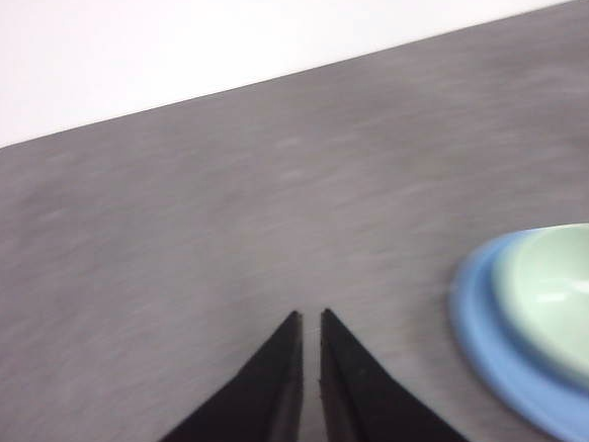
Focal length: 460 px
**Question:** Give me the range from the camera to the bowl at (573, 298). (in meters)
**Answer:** 0.358

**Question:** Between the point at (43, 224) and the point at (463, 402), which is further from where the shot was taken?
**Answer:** point at (43, 224)

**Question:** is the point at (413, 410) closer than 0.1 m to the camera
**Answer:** Yes.

